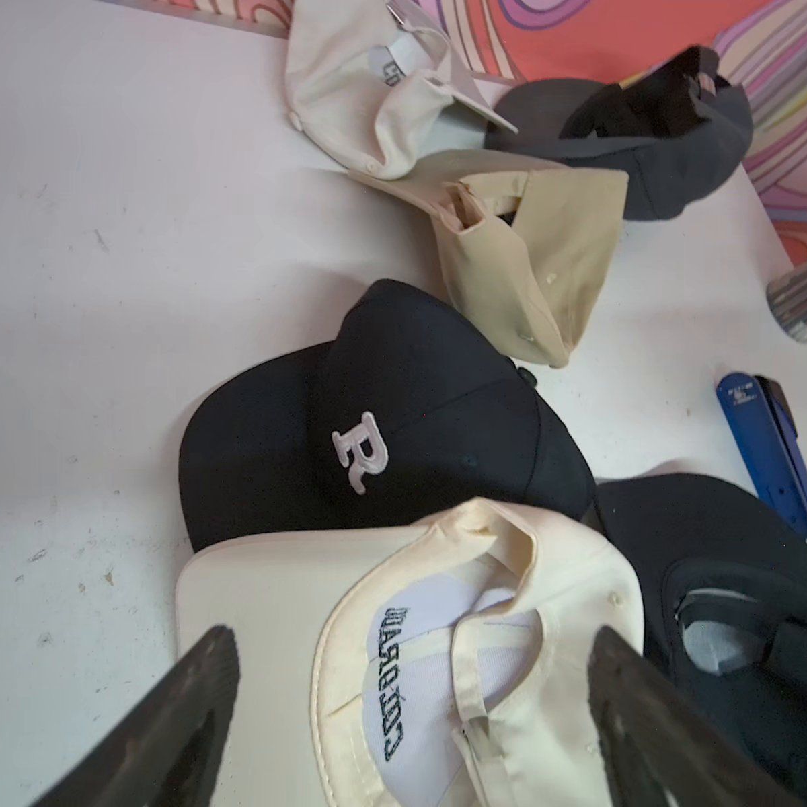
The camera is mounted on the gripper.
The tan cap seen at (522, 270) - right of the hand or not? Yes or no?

yes

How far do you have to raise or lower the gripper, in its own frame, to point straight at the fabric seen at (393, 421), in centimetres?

down: 2.8cm

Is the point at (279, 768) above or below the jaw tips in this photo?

below

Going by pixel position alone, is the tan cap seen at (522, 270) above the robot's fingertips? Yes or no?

yes

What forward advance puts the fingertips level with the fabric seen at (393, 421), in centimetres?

13.9cm

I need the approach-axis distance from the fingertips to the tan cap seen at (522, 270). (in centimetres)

22.8cm

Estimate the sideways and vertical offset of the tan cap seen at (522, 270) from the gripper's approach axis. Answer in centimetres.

right: 7.4cm / up: 2.5cm

